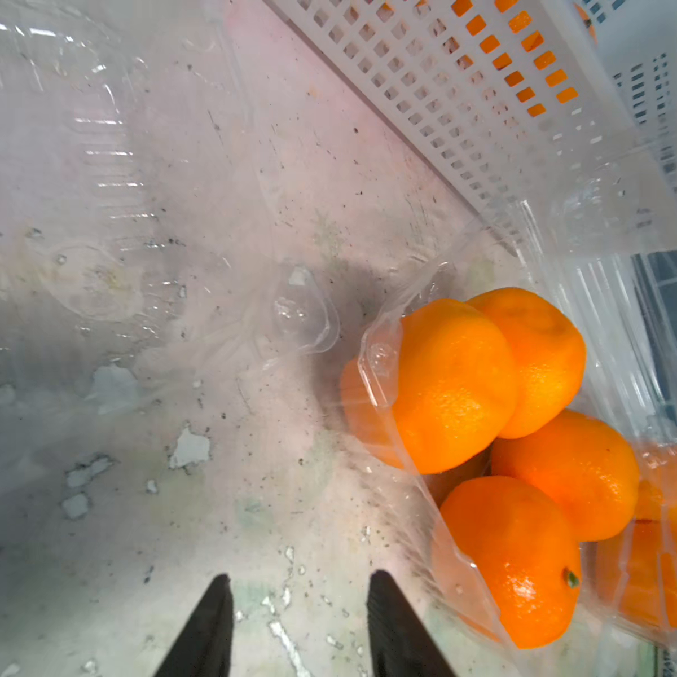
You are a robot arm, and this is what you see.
nearest fingertip candidate the white basket @ (484, 76) vs the orange @ (545, 339): The orange
